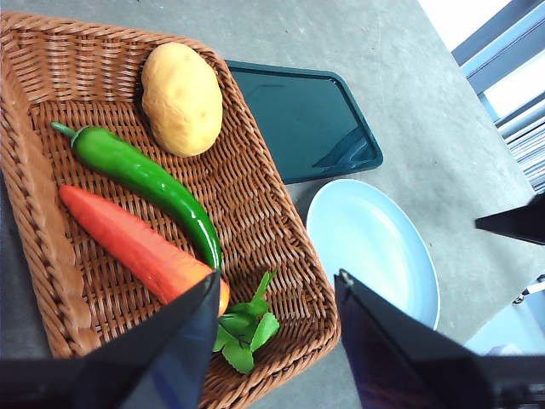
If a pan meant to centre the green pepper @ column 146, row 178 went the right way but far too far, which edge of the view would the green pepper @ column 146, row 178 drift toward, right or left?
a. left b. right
b.

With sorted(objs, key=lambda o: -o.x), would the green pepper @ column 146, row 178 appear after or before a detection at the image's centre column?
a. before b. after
b.

